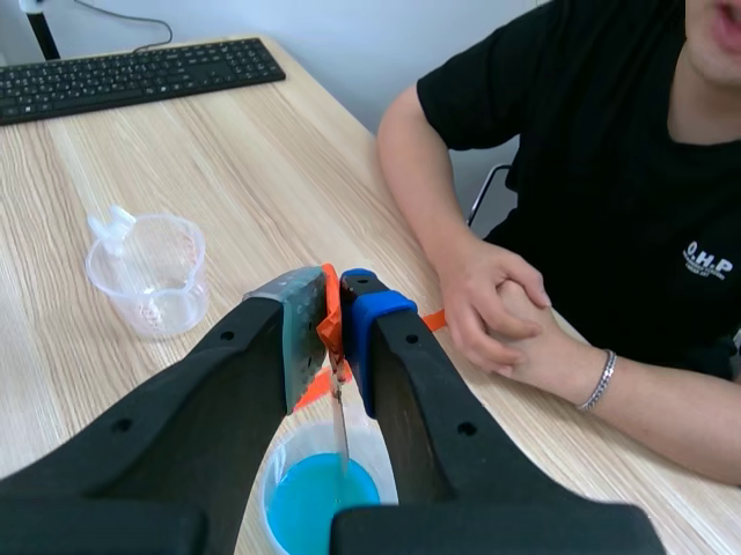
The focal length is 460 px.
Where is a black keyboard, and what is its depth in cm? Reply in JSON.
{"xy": [48, 89], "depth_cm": 61.0}
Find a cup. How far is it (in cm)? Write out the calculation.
Position in the image: (145, 259)
Endpoints: (147, 215), (147, 335)
Span in the image = 335 − 215 = 120 px
Physical span ≈ 10.9 cm
Depth = focal length × physical span / span in the image = 460 × 10.9 / 120 = 41.8 cm
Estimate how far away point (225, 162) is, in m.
0.60
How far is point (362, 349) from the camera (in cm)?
10.4
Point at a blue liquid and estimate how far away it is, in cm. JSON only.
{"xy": [313, 491], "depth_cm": 34.7}
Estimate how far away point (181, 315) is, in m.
0.40
